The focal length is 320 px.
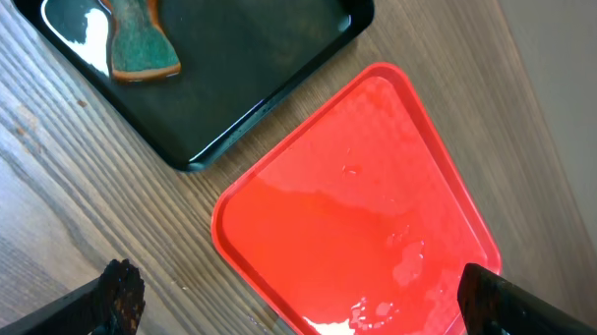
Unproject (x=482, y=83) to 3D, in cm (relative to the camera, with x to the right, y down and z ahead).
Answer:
(27.5, -12.7, 47.3)

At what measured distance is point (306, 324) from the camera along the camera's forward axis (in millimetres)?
372

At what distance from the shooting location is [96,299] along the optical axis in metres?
0.075

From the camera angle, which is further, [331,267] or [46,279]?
[331,267]

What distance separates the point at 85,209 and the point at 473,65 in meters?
0.514

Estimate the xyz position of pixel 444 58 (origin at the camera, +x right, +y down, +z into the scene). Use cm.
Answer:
(20.0, -15.0, 43.7)

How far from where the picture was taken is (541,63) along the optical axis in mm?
489

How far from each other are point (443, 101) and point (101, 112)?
409mm

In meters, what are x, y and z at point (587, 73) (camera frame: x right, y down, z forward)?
(0.415, -0.136, 0.452)

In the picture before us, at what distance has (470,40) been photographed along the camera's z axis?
0.456 m

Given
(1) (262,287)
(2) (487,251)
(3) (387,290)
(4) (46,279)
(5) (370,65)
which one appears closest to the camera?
(4) (46,279)

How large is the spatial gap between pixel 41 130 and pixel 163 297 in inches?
7.11

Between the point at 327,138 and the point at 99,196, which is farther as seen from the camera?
the point at 327,138

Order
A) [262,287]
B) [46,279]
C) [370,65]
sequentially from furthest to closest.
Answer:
[370,65] > [262,287] > [46,279]

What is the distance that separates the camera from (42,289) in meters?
0.265

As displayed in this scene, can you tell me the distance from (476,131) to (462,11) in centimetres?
17.2

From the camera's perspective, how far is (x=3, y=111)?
246 millimetres

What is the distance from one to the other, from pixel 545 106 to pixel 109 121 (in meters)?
0.637

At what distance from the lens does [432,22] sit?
423mm

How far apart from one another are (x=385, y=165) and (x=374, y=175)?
0.021m

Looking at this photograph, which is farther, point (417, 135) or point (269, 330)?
point (417, 135)

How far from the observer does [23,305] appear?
0.260 meters

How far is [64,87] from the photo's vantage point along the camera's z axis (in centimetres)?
26.1
